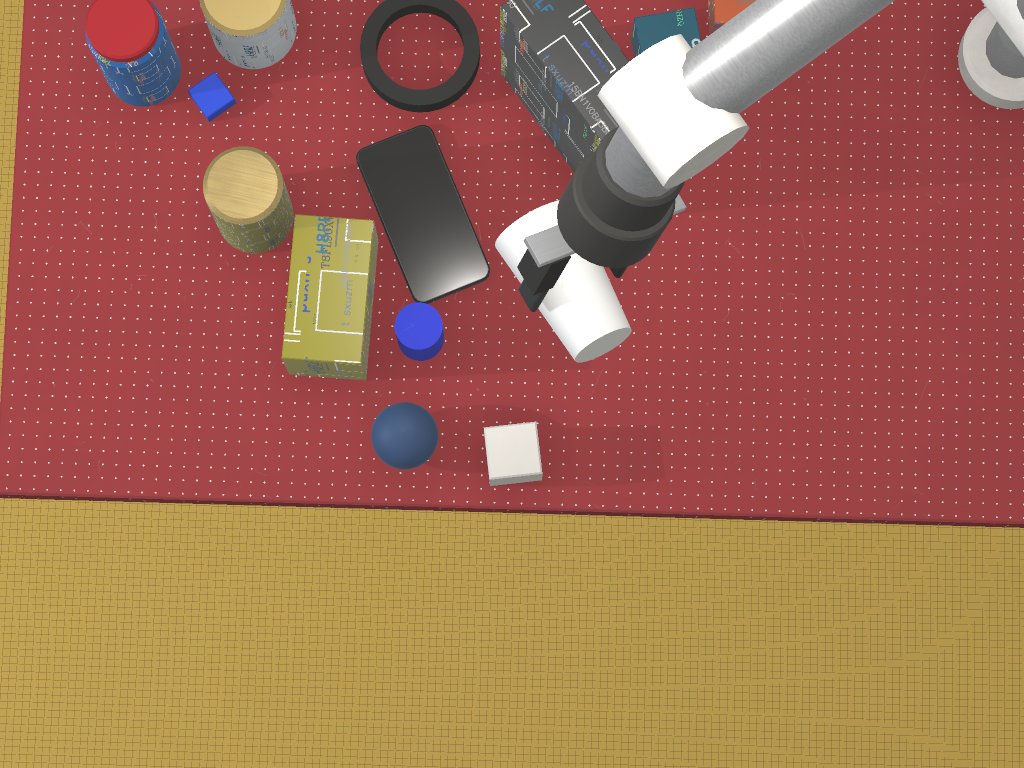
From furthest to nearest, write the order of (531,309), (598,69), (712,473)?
(712,473), (598,69), (531,309)

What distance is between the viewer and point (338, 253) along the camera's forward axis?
2384 mm

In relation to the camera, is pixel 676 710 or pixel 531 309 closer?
pixel 531 309

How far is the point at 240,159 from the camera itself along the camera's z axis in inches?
92.77

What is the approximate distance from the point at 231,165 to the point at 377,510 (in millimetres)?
865

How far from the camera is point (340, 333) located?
7.785 feet

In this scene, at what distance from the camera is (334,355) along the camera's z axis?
2.37m

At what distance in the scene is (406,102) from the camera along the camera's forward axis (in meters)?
2.46

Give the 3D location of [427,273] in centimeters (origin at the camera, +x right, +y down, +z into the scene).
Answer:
(-7.2, -9.5, 245.7)

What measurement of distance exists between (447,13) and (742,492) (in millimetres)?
485

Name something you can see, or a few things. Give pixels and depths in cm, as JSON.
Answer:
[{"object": "cup", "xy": [573, 294], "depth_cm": 206.6}]

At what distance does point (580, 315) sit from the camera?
2064mm

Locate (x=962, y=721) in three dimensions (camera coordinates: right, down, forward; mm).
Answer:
(490, 367, 3117)

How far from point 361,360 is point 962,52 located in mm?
586

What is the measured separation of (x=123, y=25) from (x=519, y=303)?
411mm

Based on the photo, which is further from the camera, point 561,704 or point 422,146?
point 561,704

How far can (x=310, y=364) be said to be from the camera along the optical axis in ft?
7.84

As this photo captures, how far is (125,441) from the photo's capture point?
2441 millimetres
